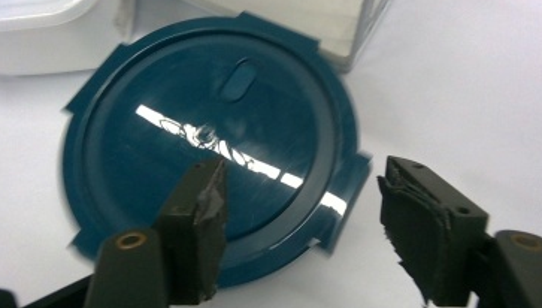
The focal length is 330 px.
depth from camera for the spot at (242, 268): 5.4 inches.
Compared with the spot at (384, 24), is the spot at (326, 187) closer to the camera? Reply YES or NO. YES.
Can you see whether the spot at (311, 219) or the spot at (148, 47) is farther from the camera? The spot at (148, 47).
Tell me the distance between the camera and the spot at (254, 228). 5.6 inches.
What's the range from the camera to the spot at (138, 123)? 6.6 inches.
